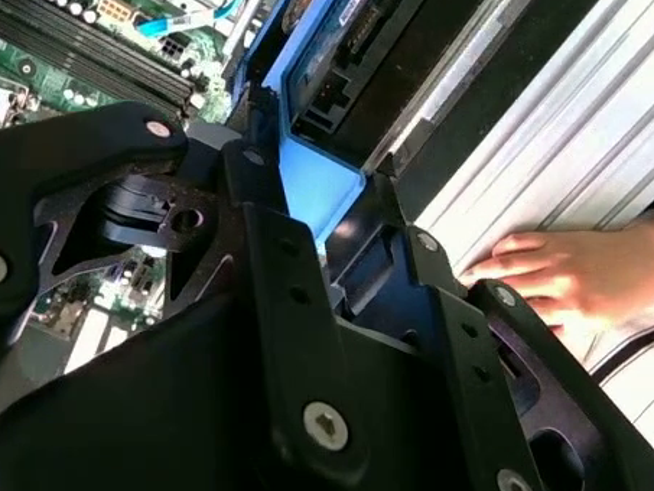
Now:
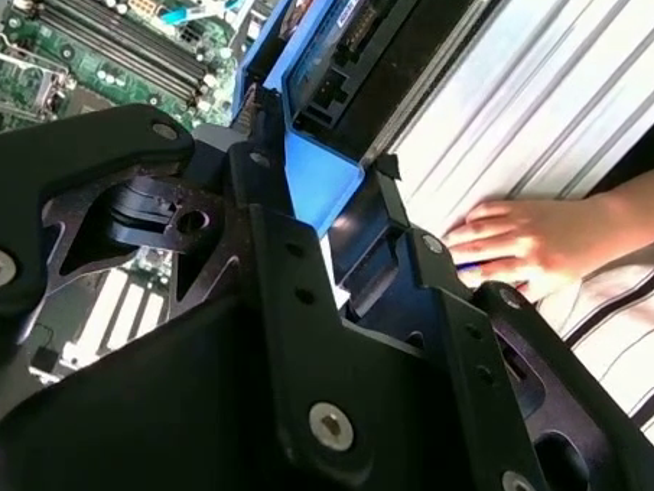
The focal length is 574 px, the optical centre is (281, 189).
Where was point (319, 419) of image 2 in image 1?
on the gripper
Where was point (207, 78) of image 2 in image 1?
[194, 98]
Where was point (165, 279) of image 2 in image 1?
[149, 321]
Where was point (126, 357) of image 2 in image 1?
on the gripper
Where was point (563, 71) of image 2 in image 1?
[610, 86]
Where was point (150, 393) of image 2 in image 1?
on the gripper
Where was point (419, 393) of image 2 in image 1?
on the gripper
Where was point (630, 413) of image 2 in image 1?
out of view
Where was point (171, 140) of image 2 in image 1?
on the gripper
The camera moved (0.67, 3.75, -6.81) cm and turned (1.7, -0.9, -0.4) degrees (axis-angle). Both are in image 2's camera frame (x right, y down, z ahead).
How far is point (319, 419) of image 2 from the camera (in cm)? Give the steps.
In image 1: it moves with the camera, so can't triangulate
Depth ≈ 6.4 cm
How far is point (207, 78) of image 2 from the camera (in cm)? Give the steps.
In image 1: (194, 98)
Lens distortion: small
With the camera's turn undone = (194, 98) rotated by (-1.7, 0.9, 0.4) degrees = (204, 115)
Shift in y = 115 − 78 = 37 px
Pixels from centre = 115 − 189 = -74 px
Depth = (focal length × move down − pixels from centre × move ahead) / shift = (574 × 3.75 − (-74) × (-6.81)) / 37 = (2152.5 − 503.94) / 37 = 1648.56 / 37 = 44.6 cm
